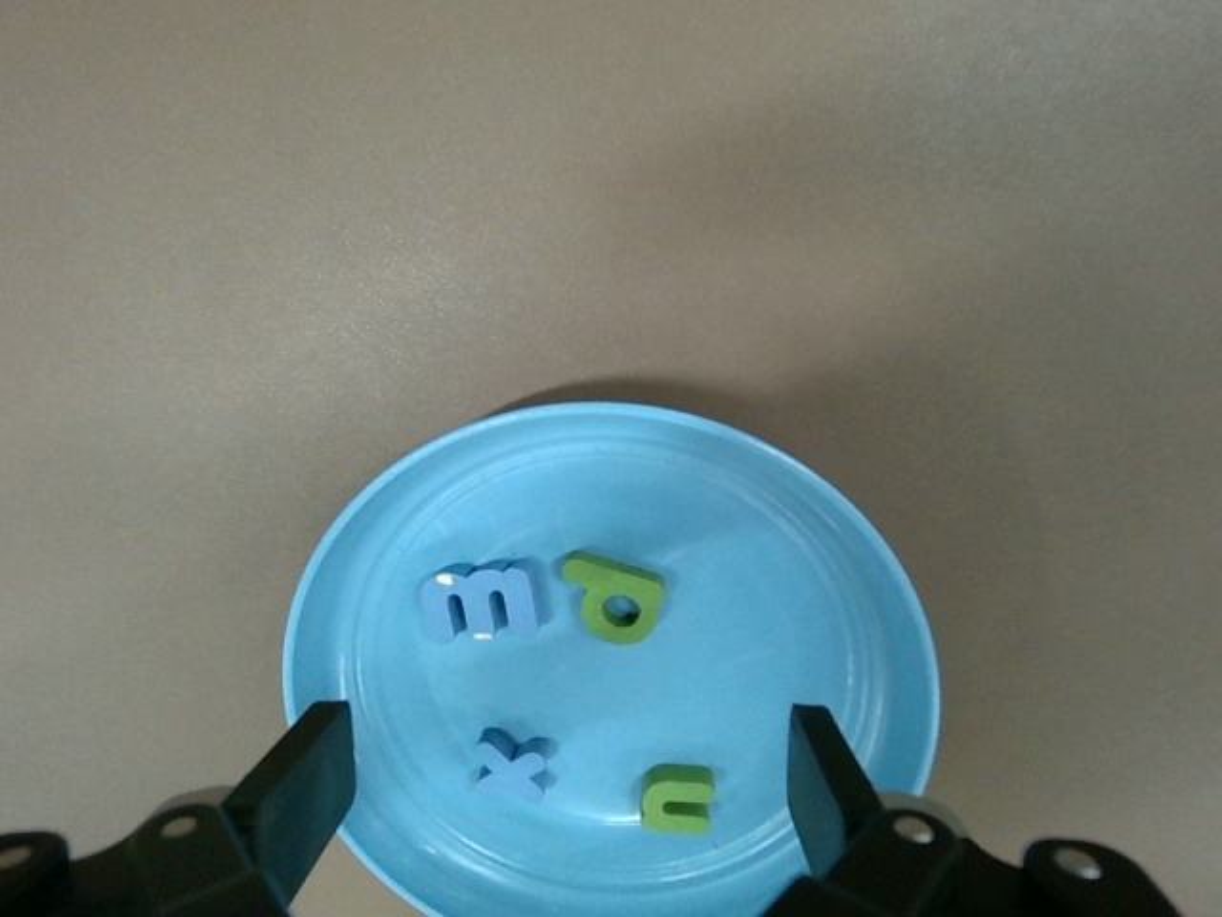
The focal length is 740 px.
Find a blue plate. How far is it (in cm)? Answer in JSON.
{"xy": [791, 606], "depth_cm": 23.2}
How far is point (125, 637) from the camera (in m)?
0.26
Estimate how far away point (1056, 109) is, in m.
0.20
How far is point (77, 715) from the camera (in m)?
0.27
